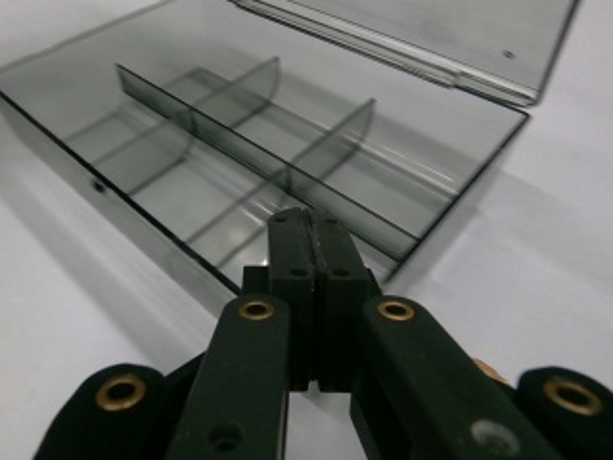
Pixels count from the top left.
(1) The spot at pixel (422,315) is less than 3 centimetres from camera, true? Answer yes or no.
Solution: No.
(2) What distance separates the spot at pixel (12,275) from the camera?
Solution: About 15.2 centimetres.
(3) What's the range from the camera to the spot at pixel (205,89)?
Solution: About 23.5 centimetres.
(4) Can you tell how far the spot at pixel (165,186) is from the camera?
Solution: About 18.4 centimetres.
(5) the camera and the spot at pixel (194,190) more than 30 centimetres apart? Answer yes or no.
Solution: No.
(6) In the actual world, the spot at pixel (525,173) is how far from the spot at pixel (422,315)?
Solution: About 16.0 centimetres.
